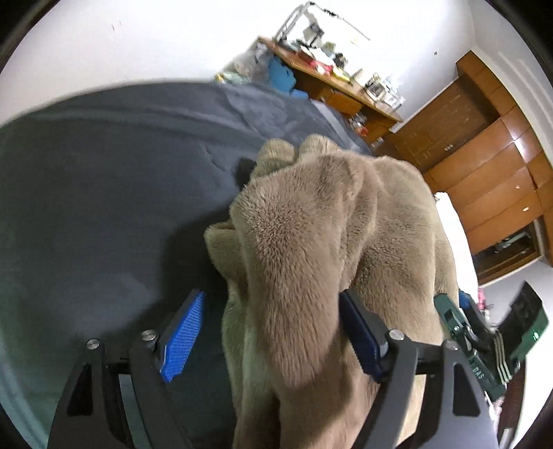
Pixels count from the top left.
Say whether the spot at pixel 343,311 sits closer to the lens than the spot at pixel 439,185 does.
yes

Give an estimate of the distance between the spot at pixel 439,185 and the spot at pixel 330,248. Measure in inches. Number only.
125.0

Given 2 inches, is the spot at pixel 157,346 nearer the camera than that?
no

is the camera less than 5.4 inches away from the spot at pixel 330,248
yes

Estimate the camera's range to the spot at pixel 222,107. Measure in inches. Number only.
9.2

